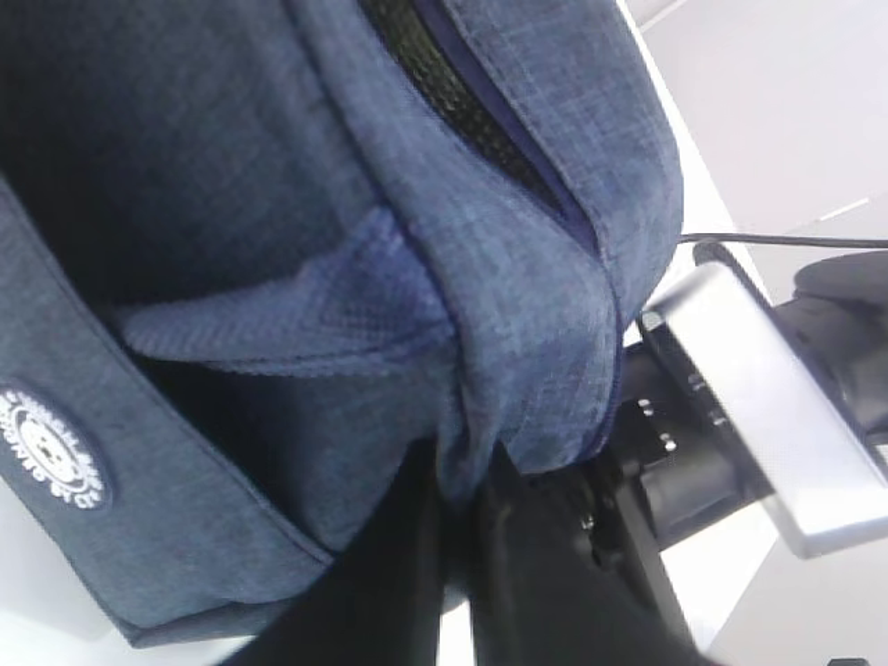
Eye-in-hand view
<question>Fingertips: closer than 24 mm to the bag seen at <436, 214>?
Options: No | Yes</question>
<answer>No</answer>
